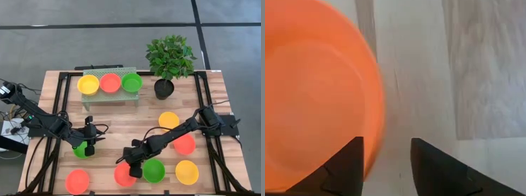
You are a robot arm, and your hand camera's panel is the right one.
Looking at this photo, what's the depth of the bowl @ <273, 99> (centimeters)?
Approximately 14.5 cm.
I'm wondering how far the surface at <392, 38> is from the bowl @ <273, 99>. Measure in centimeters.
Approximately 8.7 cm.
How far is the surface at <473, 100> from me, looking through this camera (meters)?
Approximately 0.133 m.
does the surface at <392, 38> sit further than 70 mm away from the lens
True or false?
True.
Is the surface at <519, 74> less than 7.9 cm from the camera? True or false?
False.
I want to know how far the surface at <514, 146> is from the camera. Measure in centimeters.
Approximately 12.7 cm.
